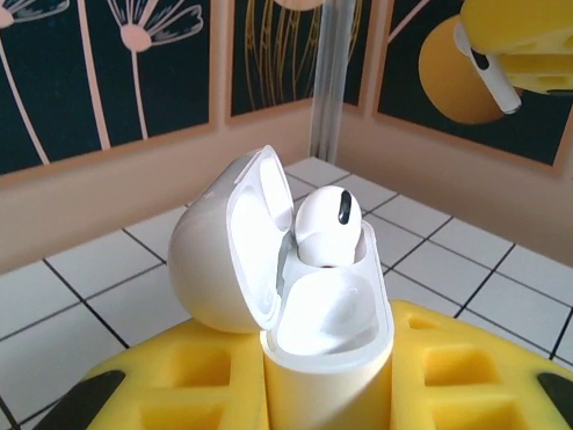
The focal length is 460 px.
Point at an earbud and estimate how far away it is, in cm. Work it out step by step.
Location: (327, 218)
Edge pixels: (295, 226), (361, 226)
Apparent size = 361 − 295 = 66 px
Actual size ≈ 1.5 cm
Distance = focal length × actual size ÷ apparent size = 460 × 1.5 ÷ 66 = 10.5 cm
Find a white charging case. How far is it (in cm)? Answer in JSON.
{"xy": [323, 321], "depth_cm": 7.8}
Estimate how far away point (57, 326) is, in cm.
44.7
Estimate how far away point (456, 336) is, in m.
0.073
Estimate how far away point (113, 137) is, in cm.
57.6
